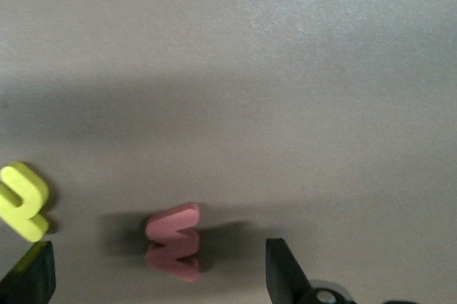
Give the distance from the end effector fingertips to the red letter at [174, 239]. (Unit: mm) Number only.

7

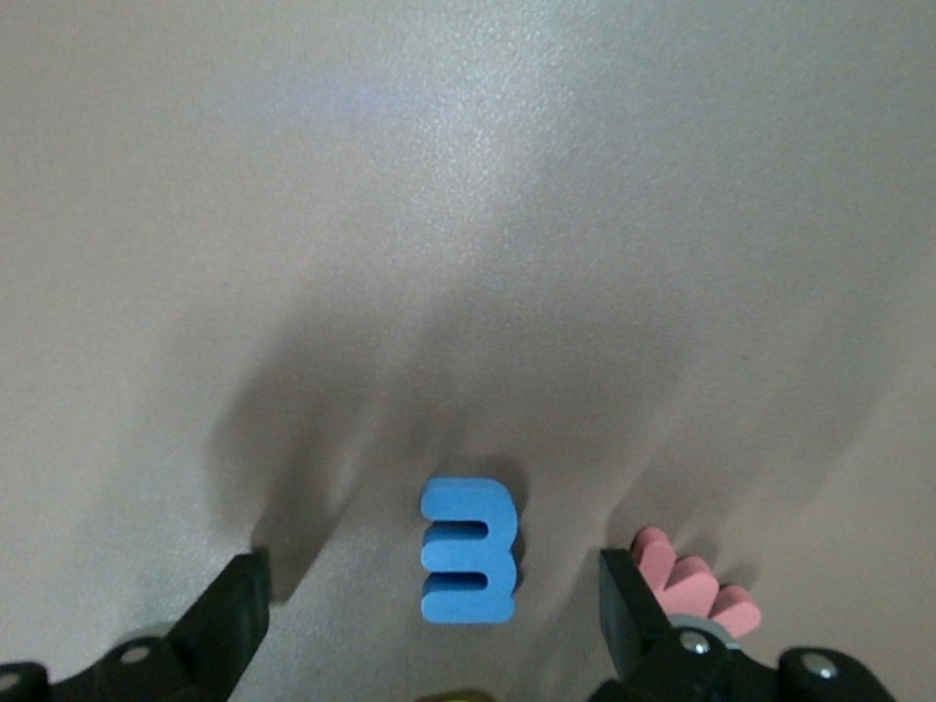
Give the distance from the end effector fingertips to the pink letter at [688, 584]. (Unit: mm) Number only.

69

